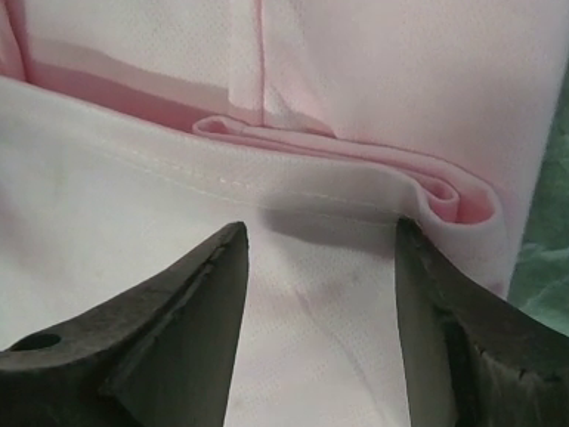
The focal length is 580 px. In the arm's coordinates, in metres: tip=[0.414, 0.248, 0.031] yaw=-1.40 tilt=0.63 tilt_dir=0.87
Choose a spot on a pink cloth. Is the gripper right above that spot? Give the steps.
Pink cloth: pixel (145, 31)
Spot straight below the gripper: (322, 234)
Gap right in the image ~ -0.056 m
Gap up in the image ~ 0.046 m
Image right, in the arm's axes = (cos(yaw), sin(yaw)) = (cos(-1.40), sin(-1.40)) = (0.170, -0.985)
Image up, in the arm's axes = (-sin(yaw), cos(yaw)) = (0.985, 0.170)
Move = gap right * image right + gap up * image up = -0.056 * (0.170, -0.985) + 0.046 * (0.985, 0.170) = (0.036, 0.063) m
New position = tip + move = (0.414, 0.248) + (0.036, 0.063) = (0.450, 0.311) m
Distance to move = sqrt(0.036**2 + 0.063**2) = 0.073 m
Lined up (within 0.02 m)? 0.073 >= 0.02, so no
